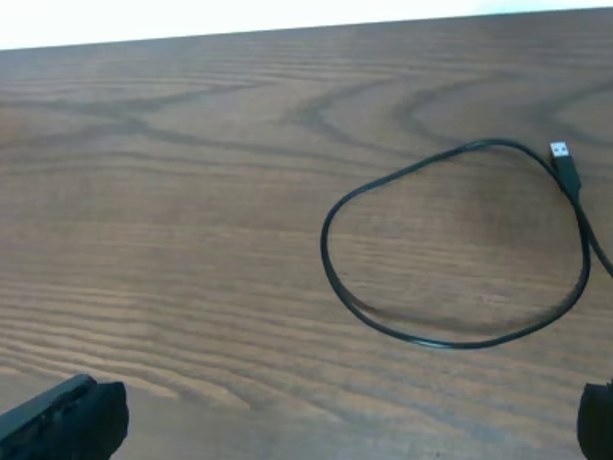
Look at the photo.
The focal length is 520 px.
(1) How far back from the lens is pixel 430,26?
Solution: roughly 45.7 centimetres
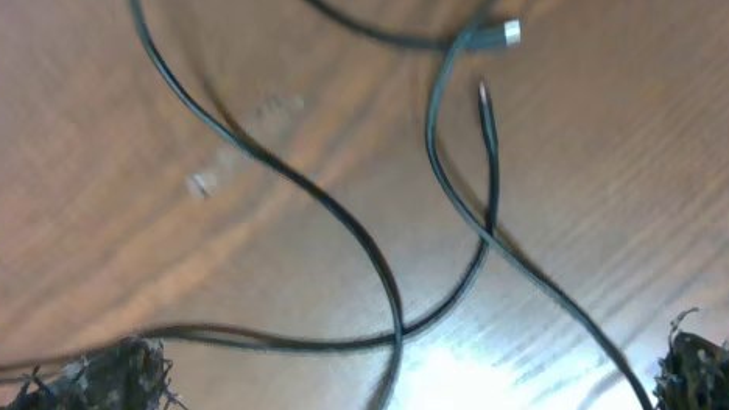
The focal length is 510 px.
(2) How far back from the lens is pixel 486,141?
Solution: roughly 25.4 centimetres
